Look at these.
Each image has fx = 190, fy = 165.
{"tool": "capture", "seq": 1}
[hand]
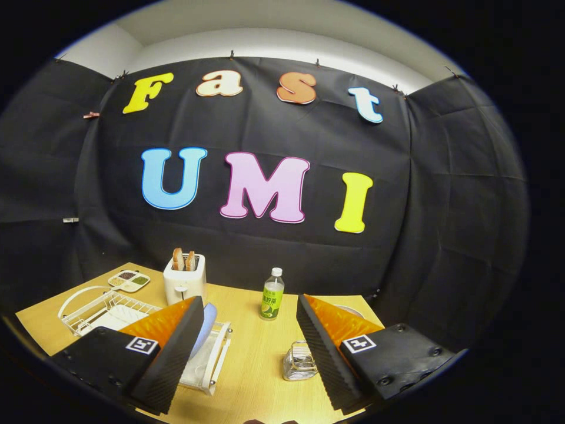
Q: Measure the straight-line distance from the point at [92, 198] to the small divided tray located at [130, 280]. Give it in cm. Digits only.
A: 56.9
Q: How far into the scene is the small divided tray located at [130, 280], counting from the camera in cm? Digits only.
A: 52.3
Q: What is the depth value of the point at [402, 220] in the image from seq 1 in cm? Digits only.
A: 89.4
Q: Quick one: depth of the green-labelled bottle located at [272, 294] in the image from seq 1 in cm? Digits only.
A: 49.8
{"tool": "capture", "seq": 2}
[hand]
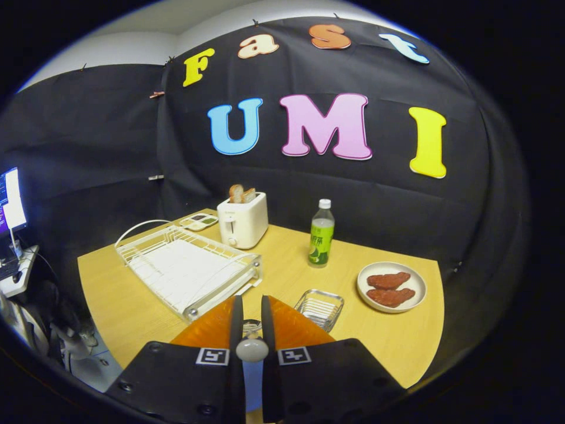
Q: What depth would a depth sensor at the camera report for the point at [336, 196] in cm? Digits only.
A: 72.4
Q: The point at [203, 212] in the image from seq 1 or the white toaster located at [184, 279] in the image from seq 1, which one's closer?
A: white toaster located at [184, 279] in the image from seq 1
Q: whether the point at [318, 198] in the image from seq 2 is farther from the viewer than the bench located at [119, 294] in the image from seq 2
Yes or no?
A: yes
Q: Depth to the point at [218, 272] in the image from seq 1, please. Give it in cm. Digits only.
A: 76.7
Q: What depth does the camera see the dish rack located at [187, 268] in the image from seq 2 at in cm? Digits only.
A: 47.7
